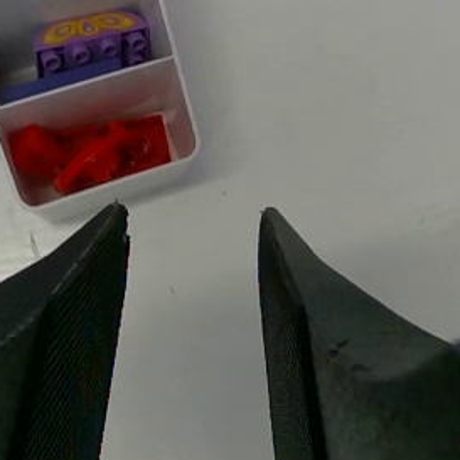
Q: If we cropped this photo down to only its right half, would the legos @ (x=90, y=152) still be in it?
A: No.
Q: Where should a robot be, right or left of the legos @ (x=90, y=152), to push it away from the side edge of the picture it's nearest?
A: Left.
